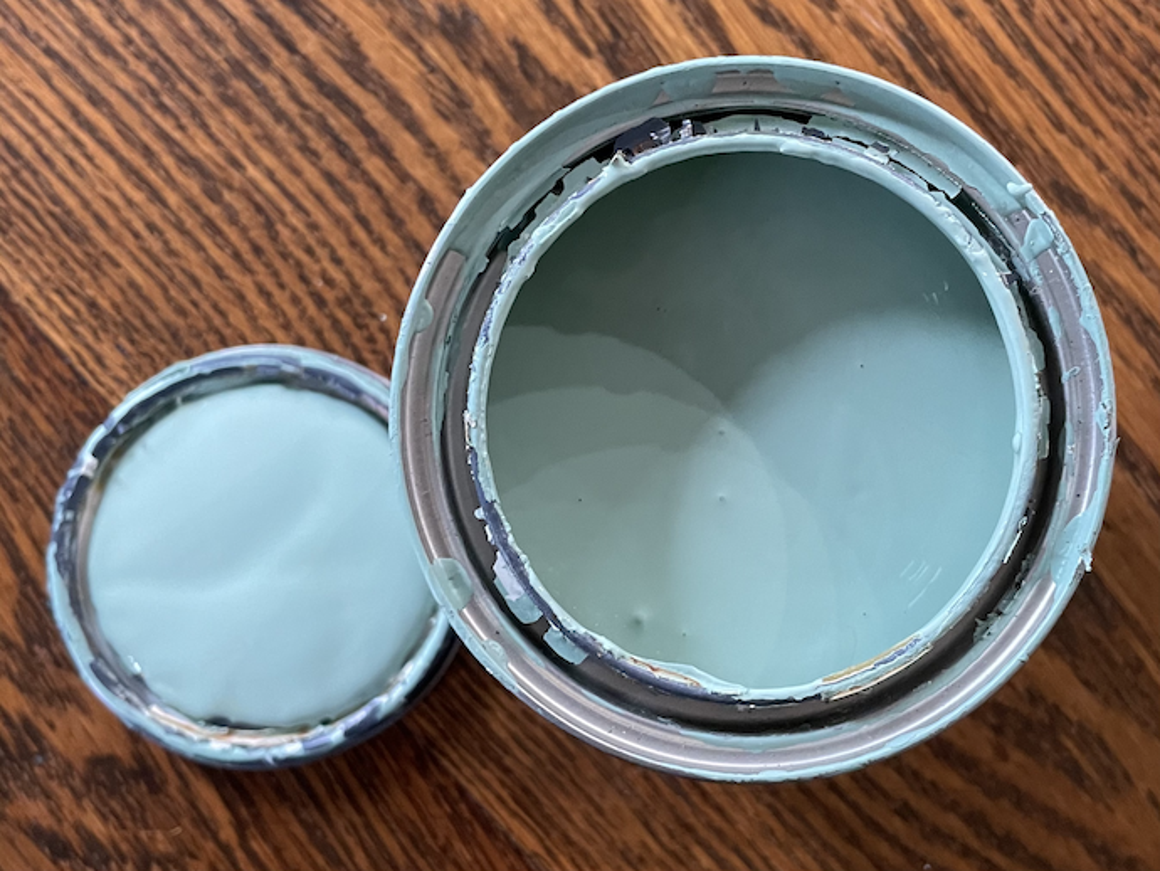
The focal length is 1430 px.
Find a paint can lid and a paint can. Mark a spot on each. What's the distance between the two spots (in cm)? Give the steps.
Paint can lid: pixel (266, 554), depth ≈ 28.6 cm
Paint can: pixel (1016, 305), depth ≈ 20.7 cm
Gap across the image ≈ 13.3 cm
Depth gap = 28.6 − 20.7 = 7.9 cm
Total distance = √(gap across the image² + depth gap²) = √(13.3² + 7.9²) = 15.5 cm
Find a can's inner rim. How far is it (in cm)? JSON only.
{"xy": [1002, 320], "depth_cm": 20.4}
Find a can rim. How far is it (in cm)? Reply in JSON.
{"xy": [1068, 416], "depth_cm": 21.8}
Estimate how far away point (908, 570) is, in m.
0.227
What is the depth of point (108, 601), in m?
0.291
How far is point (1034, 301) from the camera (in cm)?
21.9
